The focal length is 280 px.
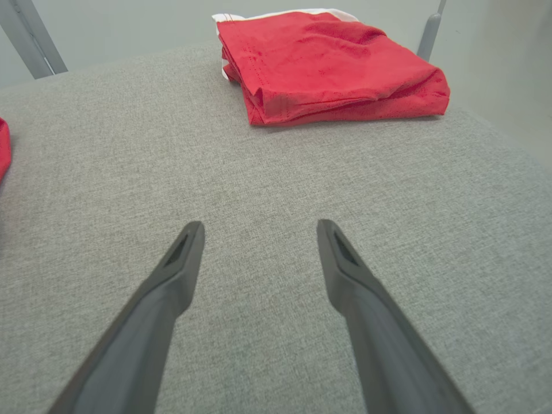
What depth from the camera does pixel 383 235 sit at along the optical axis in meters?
0.170

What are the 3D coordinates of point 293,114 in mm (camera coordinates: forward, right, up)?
(212, 13, 69)

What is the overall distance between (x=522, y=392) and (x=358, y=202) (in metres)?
0.117

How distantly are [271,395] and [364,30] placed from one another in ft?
0.985

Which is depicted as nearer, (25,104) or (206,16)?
(25,104)

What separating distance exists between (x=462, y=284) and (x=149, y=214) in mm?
181

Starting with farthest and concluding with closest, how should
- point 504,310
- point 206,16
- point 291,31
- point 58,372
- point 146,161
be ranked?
point 206,16
point 291,31
point 146,161
point 504,310
point 58,372

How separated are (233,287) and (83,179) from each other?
13.3 cm

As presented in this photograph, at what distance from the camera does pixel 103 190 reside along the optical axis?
178 millimetres

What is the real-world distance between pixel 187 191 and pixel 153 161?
0.132ft

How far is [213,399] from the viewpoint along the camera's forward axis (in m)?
0.118

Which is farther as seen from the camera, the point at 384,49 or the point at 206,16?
the point at 206,16

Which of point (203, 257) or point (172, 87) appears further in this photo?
point (172, 87)

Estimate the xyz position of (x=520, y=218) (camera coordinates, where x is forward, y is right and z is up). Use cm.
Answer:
(18.5, 15.2, -0.7)

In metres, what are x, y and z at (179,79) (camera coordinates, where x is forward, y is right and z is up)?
(0.274, -0.097, 0.129)

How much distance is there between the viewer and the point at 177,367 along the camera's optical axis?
124mm

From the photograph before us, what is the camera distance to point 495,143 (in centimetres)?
22.7

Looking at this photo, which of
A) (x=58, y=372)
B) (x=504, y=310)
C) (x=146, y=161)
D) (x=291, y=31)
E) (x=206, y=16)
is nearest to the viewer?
(x=58, y=372)

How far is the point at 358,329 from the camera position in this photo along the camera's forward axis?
3.01 inches

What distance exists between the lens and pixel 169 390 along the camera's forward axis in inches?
4.65

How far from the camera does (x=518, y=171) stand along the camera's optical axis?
0.689 ft

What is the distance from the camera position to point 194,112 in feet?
0.764

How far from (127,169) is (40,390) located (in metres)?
0.134
